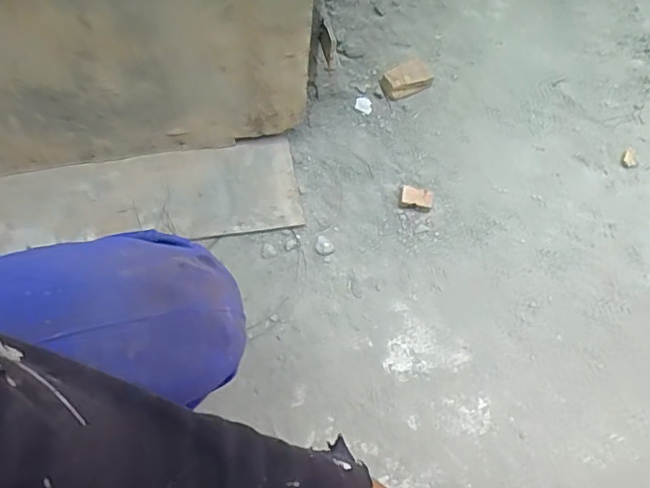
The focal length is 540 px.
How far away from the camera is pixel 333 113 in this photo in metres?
0.953

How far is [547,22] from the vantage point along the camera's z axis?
3.720ft

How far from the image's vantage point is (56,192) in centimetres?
82.5

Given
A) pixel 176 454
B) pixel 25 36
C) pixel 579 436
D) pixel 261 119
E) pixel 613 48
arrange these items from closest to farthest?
pixel 176 454 < pixel 25 36 < pixel 579 436 < pixel 261 119 < pixel 613 48

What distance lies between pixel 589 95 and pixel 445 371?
25.16 inches

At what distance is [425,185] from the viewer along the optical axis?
912mm

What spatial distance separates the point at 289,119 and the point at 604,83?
64.4cm

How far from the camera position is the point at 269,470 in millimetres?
256

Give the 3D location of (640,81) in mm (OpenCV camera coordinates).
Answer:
(619, -319, 1057)

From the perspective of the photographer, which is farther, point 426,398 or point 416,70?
point 416,70

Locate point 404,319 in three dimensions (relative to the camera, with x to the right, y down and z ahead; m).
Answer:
(0.118, 0.111, 0.799)

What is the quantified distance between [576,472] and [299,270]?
47.0 cm

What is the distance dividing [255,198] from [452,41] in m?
0.546

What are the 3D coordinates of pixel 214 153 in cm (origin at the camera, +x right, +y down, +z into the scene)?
(-17.8, -14.5, 86.8)

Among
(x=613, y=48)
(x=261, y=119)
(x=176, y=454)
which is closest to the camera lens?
(x=176, y=454)

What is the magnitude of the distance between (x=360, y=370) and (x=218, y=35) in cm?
49.0

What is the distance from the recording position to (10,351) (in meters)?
0.216

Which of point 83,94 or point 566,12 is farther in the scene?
point 566,12

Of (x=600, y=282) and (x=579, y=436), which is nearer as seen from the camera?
(x=579, y=436)

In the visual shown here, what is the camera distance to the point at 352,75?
995mm

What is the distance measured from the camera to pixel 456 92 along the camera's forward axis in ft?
3.336

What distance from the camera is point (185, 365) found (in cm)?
36.9

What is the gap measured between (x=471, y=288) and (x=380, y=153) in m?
0.283
